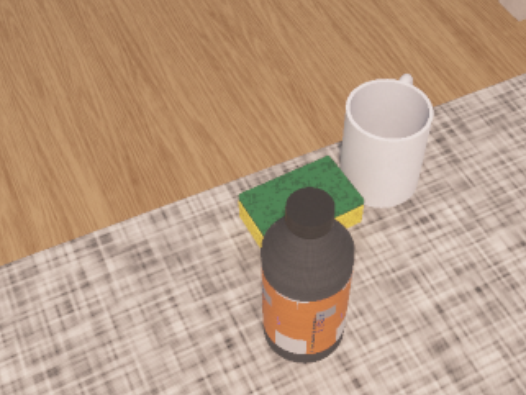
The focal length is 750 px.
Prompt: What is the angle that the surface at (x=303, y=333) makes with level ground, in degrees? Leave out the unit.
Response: 90

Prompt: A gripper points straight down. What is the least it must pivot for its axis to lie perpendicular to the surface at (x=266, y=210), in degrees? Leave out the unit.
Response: 0

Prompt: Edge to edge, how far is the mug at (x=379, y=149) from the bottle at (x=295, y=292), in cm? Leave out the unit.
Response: 10

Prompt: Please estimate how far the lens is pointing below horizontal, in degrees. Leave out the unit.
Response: 52

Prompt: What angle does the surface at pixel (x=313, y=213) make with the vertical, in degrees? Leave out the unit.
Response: 90

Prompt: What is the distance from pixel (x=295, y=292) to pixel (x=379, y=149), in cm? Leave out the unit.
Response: 16

